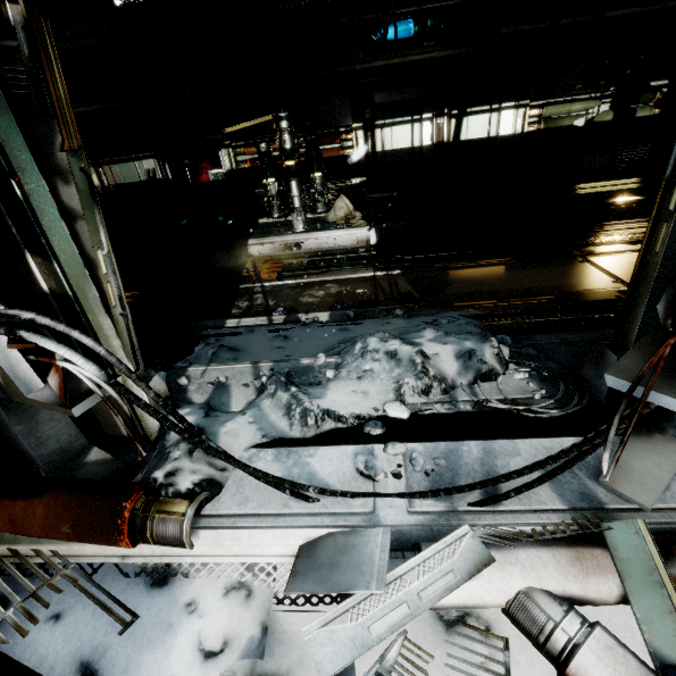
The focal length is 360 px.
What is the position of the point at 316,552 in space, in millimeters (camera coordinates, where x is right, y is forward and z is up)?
(-118, 1965, -1166)

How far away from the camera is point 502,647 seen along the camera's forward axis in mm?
1727

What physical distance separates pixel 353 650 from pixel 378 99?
9918mm

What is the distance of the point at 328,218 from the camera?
9296mm

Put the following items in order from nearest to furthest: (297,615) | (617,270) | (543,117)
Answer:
1. (297,615)
2. (617,270)
3. (543,117)

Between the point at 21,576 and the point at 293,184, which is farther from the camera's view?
the point at 293,184

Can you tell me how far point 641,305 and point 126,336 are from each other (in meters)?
3.52

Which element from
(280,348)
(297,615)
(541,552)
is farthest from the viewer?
(280,348)

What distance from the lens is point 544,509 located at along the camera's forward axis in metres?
2.01

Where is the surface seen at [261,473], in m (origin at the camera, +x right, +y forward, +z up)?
(-0.46, 2.16, -0.81)

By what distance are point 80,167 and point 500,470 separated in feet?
10.2

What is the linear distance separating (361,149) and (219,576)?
9.38 m

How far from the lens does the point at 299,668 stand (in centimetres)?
176

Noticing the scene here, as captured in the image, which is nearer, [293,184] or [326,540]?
[326,540]

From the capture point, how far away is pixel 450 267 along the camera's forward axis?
6622mm

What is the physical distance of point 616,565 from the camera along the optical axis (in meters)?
1.69

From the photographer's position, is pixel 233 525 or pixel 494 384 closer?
pixel 233 525

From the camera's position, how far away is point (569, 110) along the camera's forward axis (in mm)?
8487

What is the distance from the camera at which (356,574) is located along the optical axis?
1.76 meters

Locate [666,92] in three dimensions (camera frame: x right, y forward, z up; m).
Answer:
(7.35, 8.23, 5.49)

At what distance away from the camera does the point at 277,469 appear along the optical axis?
8.06 feet

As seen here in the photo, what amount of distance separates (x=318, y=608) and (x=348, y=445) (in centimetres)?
95

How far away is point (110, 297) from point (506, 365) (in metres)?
3.11
